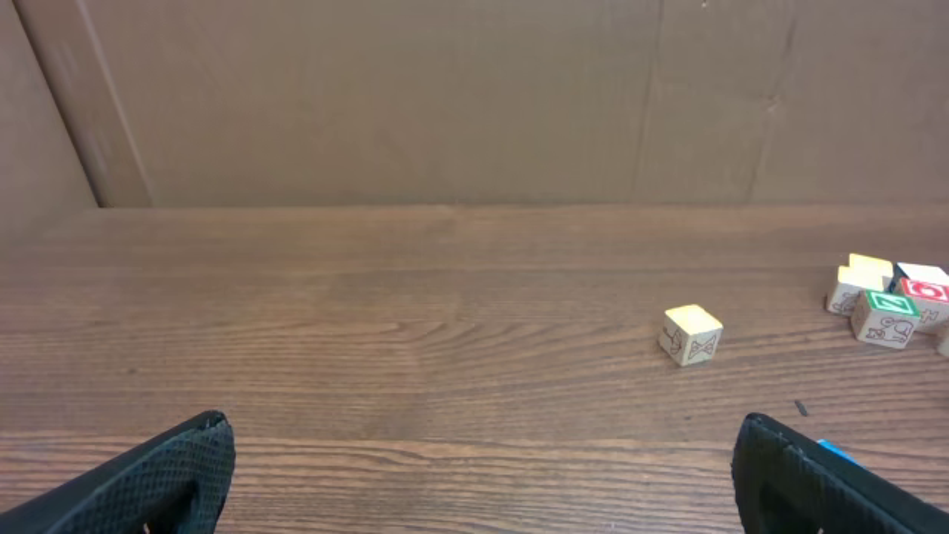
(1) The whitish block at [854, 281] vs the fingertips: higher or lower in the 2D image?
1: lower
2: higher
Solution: 2: higher
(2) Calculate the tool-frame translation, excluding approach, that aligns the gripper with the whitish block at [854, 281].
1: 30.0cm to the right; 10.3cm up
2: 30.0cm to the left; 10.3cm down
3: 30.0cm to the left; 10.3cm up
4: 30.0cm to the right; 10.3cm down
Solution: 4: 30.0cm to the right; 10.3cm down
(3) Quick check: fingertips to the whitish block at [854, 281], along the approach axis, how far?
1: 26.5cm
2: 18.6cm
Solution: 1: 26.5cm
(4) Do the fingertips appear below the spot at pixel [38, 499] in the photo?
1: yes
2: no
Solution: 2: no
